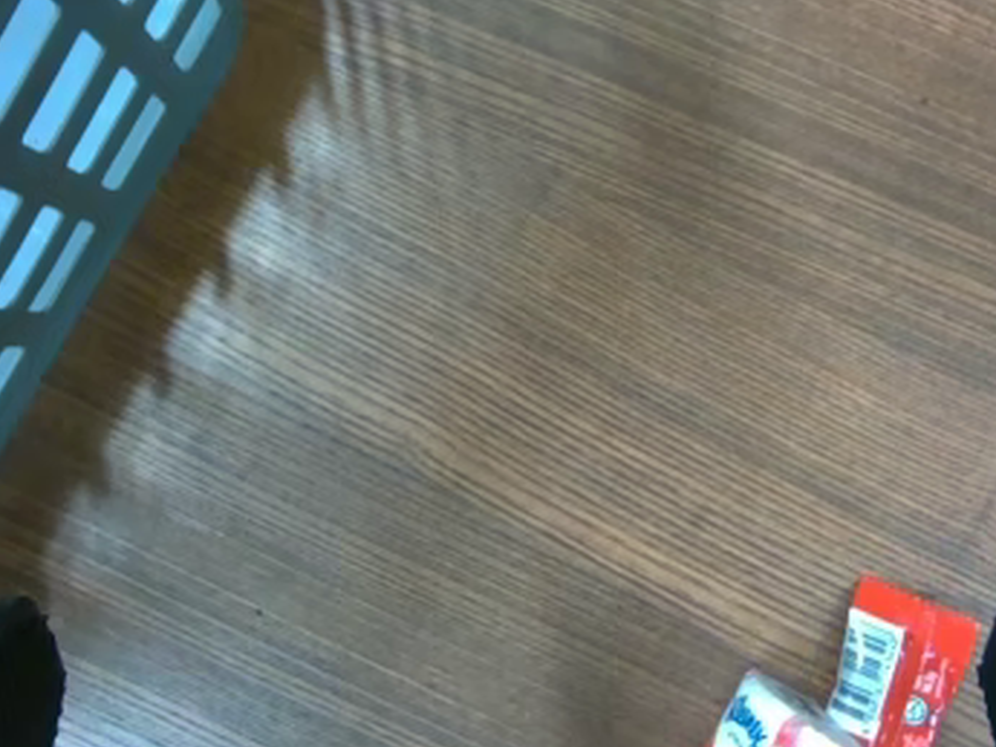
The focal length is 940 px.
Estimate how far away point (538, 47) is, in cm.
29.6
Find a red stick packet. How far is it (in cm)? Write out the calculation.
Position in the image: (907, 653)
Edges: (834, 691), (936, 731)
Apparent span = sqrt((936 - 834)**2 + (731 - 691)**2) = 110 px
Physical span ~ 3.0 cm
Depth = focal length * physical span / apparent span = 940 * 3.0 / 110 = 25.6 cm
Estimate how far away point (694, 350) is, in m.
0.285
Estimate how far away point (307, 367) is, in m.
0.286
